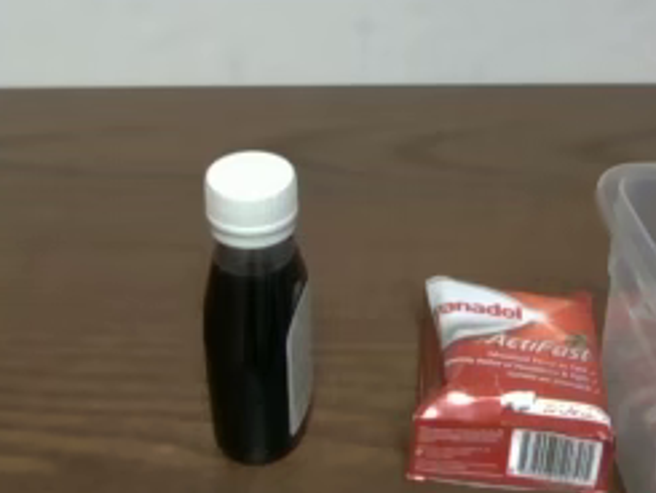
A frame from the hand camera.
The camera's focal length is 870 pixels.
1. What's the minimum gripper opening that fits around the bottle at 258,279?
35 millimetres
